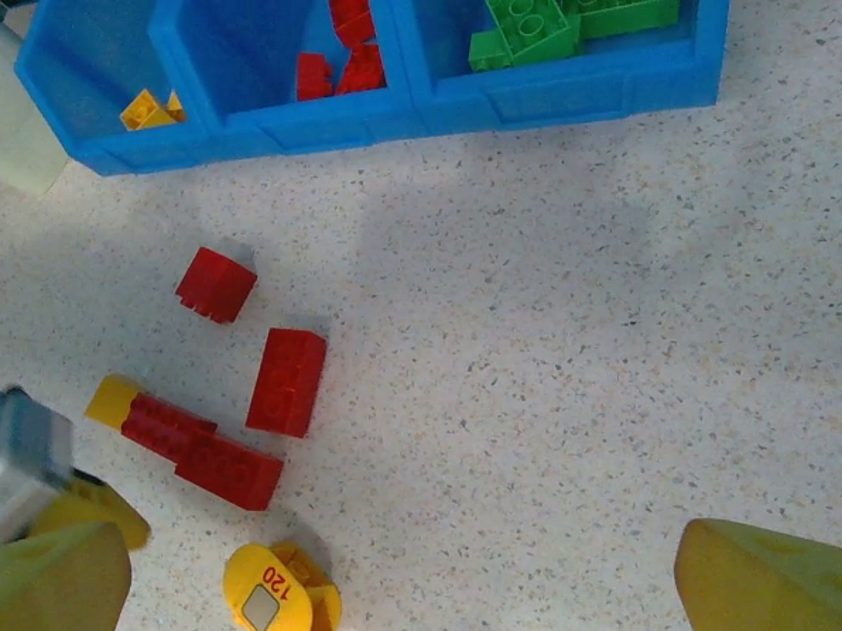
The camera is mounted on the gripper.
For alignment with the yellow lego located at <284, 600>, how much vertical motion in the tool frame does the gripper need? 17.2 centimeters down.
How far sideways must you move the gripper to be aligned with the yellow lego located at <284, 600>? 5.7 centimeters to the left.
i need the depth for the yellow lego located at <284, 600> 28.3 centimeters.
